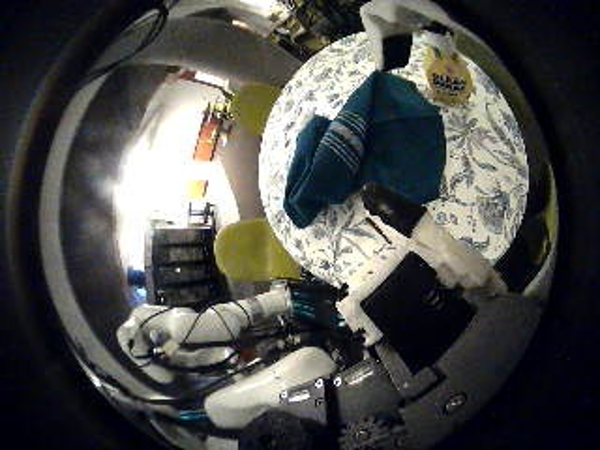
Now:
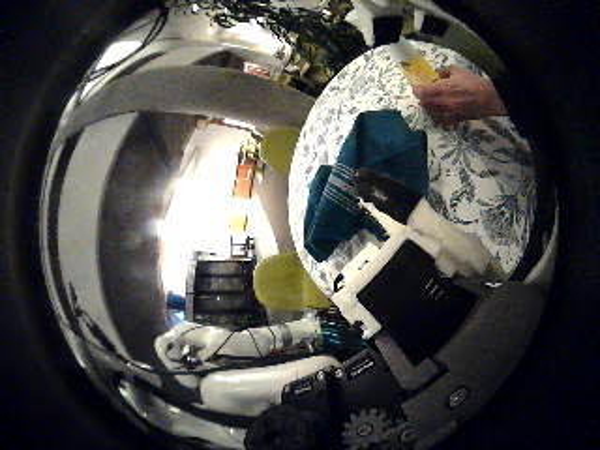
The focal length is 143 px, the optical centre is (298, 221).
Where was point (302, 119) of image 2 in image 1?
[287, 77]
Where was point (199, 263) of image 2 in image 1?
[157, 232]
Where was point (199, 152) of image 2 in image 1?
[163, 110]
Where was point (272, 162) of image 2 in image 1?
[243, 119]
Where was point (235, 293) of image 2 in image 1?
[194, 263]
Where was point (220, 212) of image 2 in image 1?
[178, 176]
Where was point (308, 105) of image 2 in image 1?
[294, 66]
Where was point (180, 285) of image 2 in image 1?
[139, 258]
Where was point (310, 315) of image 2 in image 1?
[279, 286]
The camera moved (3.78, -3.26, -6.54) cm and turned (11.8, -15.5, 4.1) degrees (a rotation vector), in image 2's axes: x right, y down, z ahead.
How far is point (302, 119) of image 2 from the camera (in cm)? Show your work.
Same point in image 1: (287, 77)
Lens distortion: too large to triangulate
Estimated depth ≈ 152.7 cm
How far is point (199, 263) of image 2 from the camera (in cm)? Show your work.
Same point in image 1: (157, 232)
Lens distortion: too large to triangulate
Estimated depth ≈ 329.5 cm
